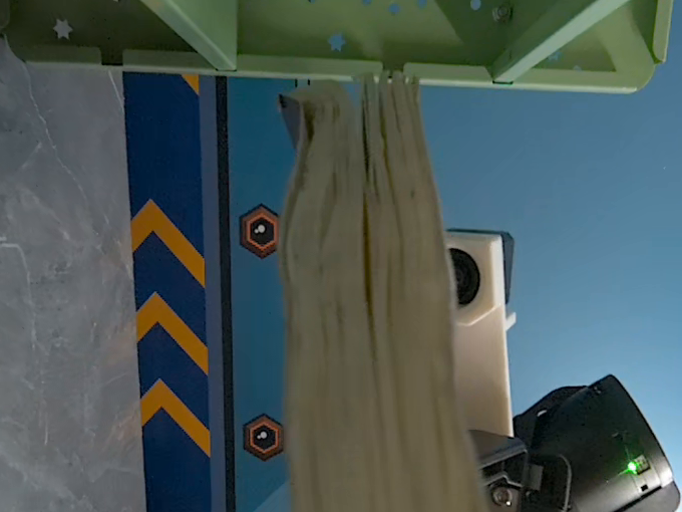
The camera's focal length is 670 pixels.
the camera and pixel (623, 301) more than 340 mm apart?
yes
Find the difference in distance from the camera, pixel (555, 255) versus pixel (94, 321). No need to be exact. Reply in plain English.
My estimate is 150 mm.
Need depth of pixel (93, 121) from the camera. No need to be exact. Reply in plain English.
The camera is 523 mm from pixel (93, 121).
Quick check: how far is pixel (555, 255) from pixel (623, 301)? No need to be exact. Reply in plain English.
They're about 84 mm apart.
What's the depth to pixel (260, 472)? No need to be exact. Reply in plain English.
That's 691 mm.
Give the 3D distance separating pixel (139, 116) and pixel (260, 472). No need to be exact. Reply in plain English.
Just about 343 mm.
